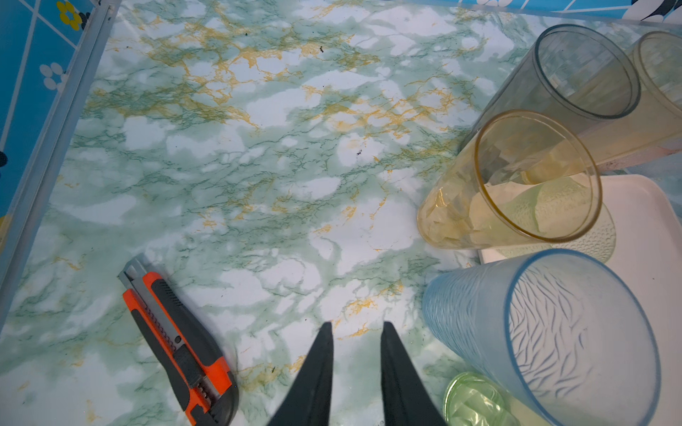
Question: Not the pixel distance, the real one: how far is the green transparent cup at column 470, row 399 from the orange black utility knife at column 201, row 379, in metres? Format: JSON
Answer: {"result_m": 0.240}

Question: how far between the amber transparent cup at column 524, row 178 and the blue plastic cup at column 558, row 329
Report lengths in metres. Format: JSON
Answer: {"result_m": 0.107}

